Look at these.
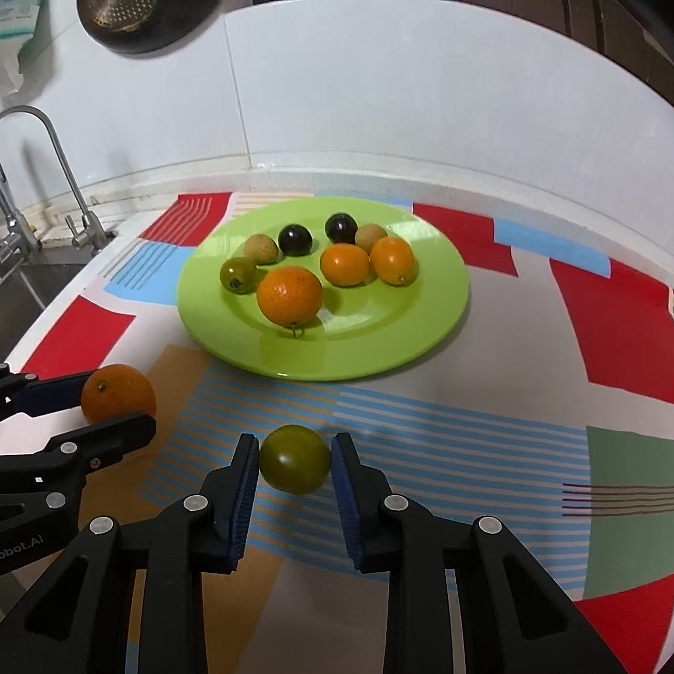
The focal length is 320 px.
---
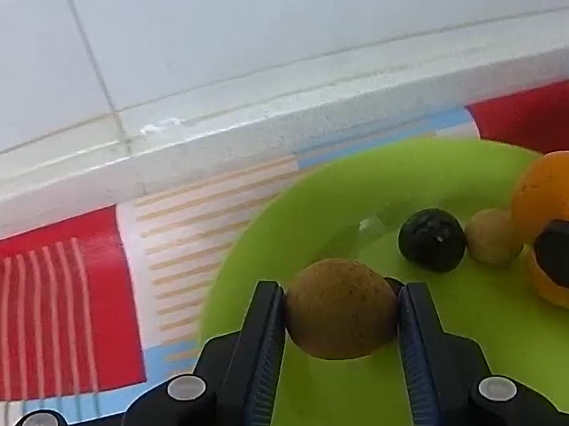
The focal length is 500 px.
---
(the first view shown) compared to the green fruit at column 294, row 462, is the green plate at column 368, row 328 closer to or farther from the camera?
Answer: farther
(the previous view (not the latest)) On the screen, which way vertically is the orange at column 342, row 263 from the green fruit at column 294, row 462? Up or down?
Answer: up
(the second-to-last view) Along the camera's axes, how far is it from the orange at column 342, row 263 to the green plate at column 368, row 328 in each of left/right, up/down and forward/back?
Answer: right 0.5 inches, down 1.8 inches and back 0.6 inches
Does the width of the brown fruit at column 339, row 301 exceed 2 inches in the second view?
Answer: no
